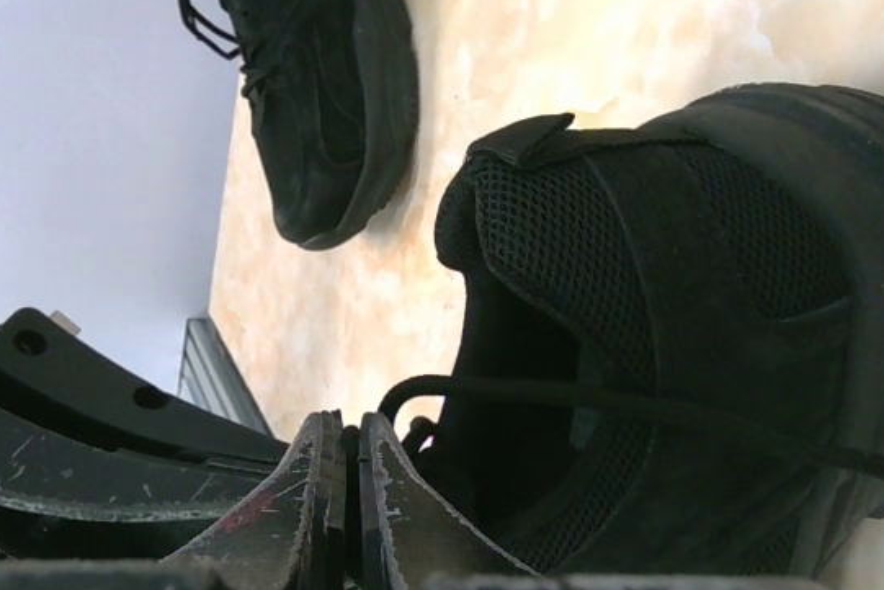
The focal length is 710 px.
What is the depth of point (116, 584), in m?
0.03
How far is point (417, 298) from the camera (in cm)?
37.7
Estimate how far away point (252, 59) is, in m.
0.37
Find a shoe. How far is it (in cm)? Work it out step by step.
Position in the image: (321, 40)
Edge pixels: (241, 92), (412, 45)
Apparent size = √((412 - 241)² + (92 - 45)²) = 177 px
True size ≈ 9.5 cm
Depth = focal length · true size / apparent size = 710 · 9.5 / 177 = 38.1 cm
